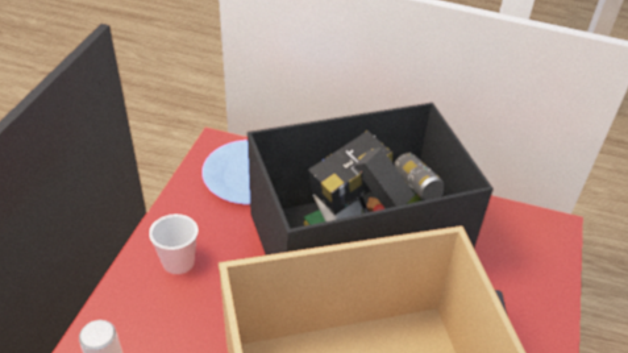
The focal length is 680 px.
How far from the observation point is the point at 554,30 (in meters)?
1.36

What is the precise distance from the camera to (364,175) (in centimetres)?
121.1

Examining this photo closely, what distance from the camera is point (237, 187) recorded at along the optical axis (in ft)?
4.83

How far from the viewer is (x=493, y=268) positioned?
4.393 feet

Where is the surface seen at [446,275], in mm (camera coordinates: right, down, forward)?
(237, 177, 1186)

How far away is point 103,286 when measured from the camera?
4.186 feet

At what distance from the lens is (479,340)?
1.07m

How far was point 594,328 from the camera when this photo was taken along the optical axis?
217.1cm

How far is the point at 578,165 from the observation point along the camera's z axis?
5.092 feet

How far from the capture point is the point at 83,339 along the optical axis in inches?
40.87
